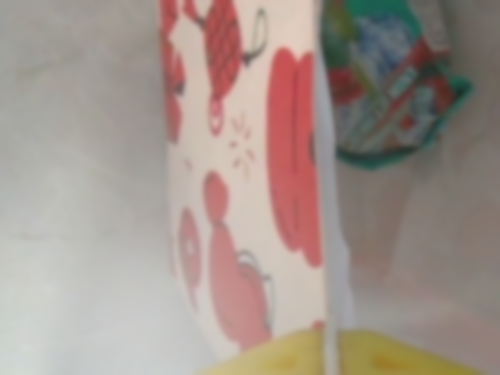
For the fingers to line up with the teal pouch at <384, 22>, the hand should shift 0.02 m right.
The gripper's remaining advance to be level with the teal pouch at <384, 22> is 0.17 m.
